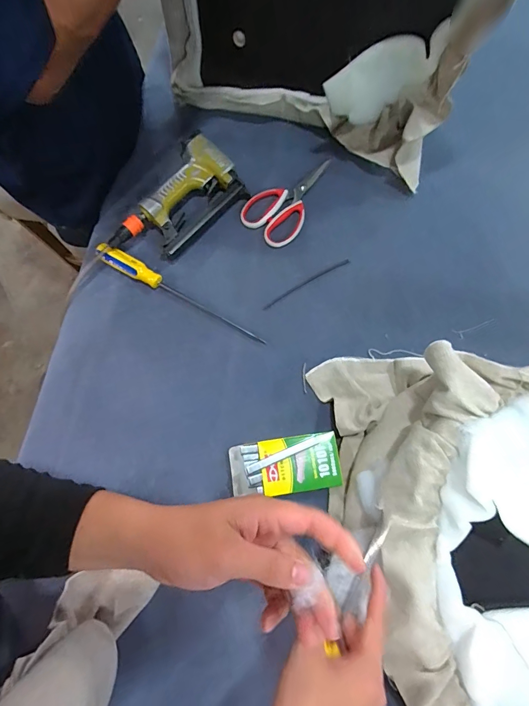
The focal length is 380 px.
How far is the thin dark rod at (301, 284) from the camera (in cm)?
61.9
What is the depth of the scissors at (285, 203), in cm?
64.2
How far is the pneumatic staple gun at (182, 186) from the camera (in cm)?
61.9
